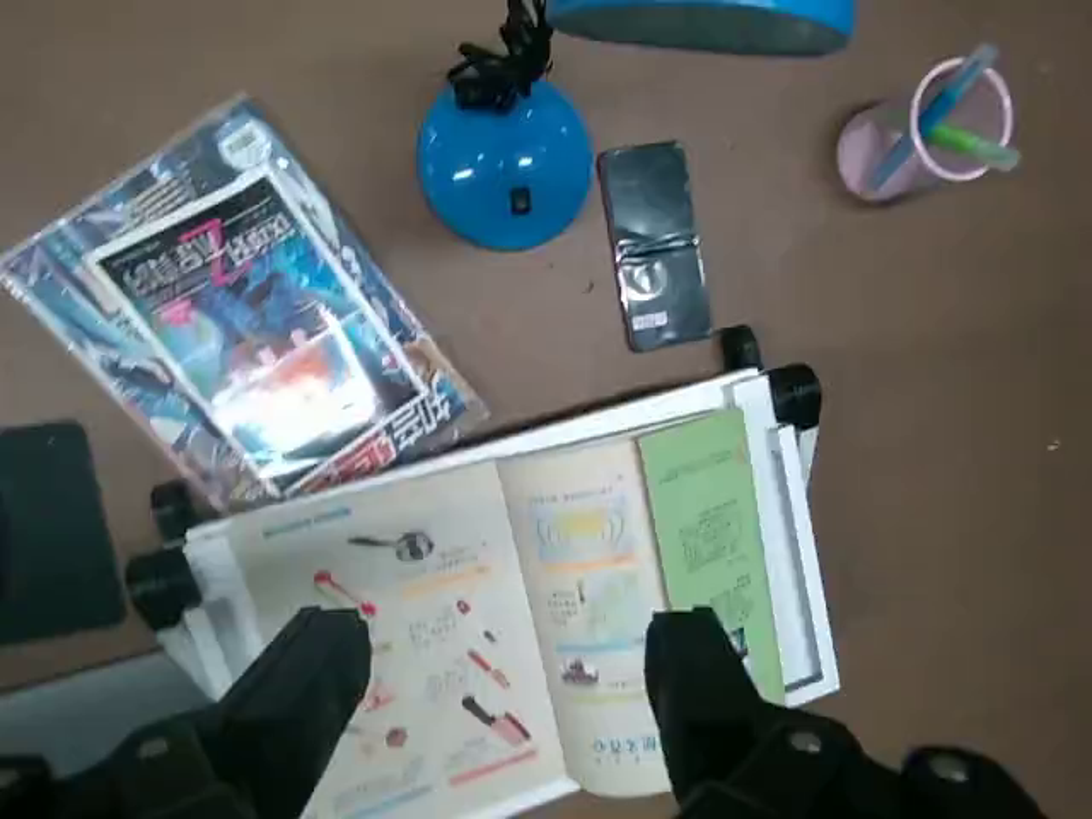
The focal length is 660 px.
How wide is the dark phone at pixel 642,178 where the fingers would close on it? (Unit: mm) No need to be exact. 75 millimeters
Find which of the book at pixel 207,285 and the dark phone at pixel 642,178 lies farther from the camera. The dark phone
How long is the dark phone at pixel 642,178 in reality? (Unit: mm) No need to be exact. 167 millimeters
